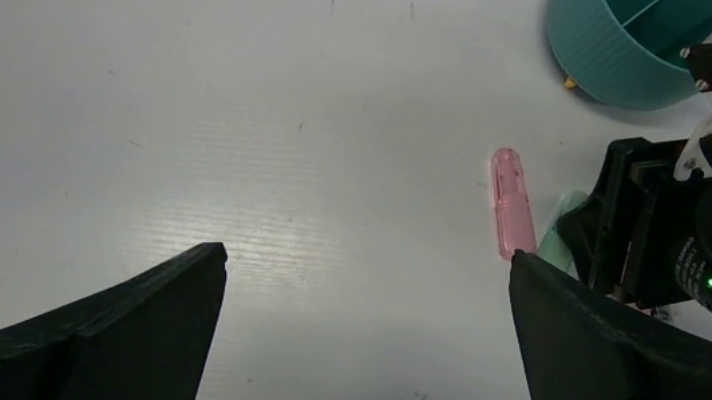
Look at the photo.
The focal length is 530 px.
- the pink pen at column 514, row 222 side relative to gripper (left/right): right
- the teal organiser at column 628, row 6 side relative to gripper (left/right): right
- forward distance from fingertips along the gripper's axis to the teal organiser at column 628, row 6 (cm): 26.6
